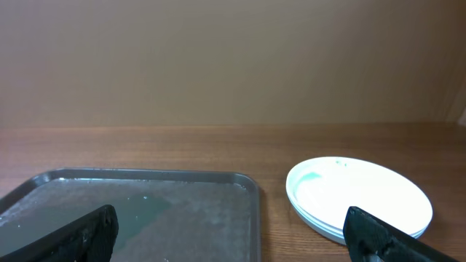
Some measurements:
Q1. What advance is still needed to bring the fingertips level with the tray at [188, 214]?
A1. Approximately 0.190 m

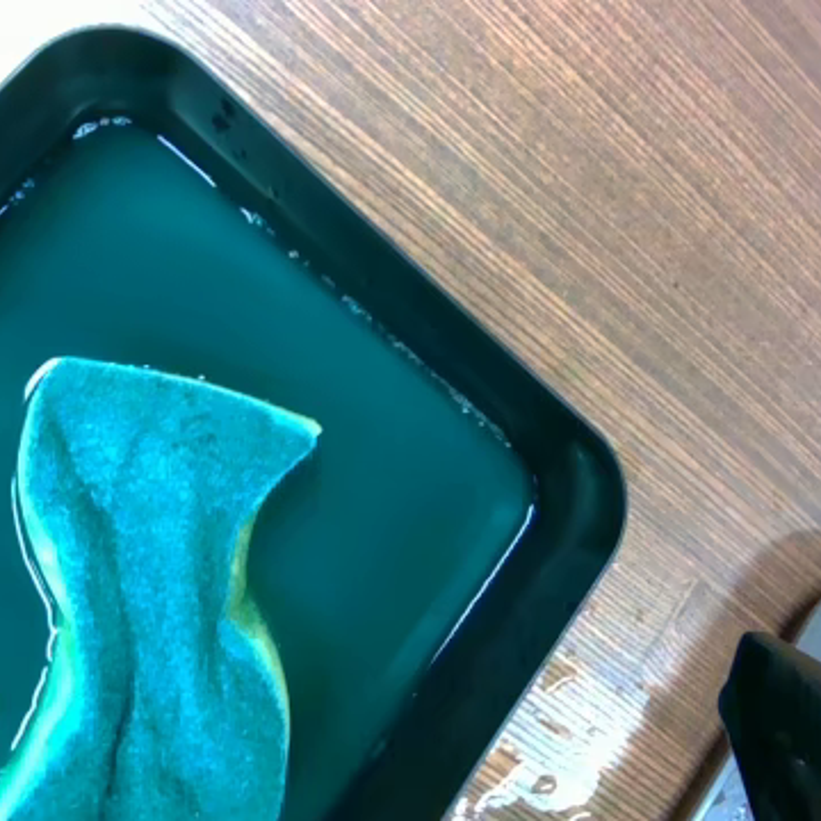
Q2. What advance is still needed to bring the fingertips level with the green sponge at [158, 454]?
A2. Approximately 0.079 m

